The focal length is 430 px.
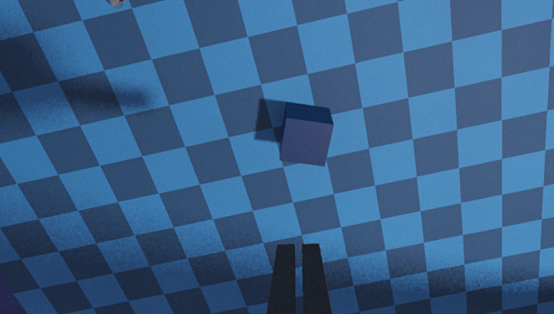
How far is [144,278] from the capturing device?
12.46 inches

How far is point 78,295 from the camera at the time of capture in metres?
0.324

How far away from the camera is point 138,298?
32.5 centimetres

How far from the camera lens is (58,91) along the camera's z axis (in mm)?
254

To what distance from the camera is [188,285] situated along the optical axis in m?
0.319

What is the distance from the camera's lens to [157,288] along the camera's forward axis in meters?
0.321

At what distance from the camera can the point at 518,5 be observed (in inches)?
8.97

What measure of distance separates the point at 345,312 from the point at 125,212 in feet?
0.588

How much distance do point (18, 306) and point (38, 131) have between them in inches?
59.13

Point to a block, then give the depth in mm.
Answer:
[306, 133], 235 mm

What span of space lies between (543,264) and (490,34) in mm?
183

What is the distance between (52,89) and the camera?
25.4 cm

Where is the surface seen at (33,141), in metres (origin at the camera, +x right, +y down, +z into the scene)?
(-0.146, -0.009, 0.268)

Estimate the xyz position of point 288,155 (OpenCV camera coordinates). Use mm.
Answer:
(7, -1, 242)
